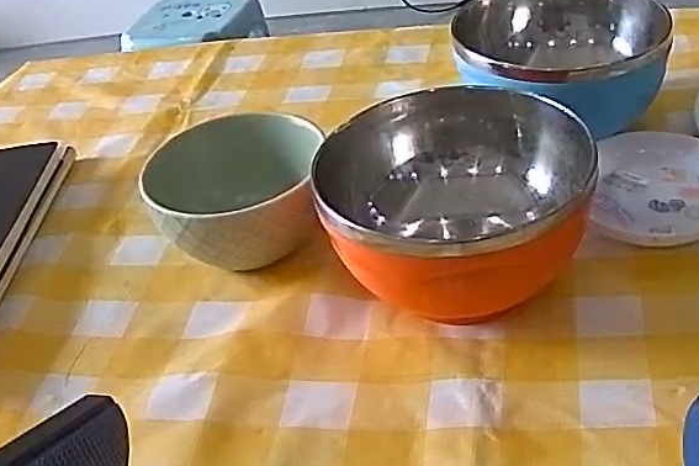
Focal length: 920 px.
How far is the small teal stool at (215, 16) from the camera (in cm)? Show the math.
Physical size ≈ 20.8 cm
Opposite edges: (132, 25), (261, 12)
Apparent size = sqrt((261 - 132)^2 + (25 - 12)^2) = 130 px
Depth = focal length * physical size / apparent size = 920 * 20.8 / 130 = 147.2 cm
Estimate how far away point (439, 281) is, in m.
0.36
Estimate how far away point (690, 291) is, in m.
0.40
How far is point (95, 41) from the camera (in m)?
1.76
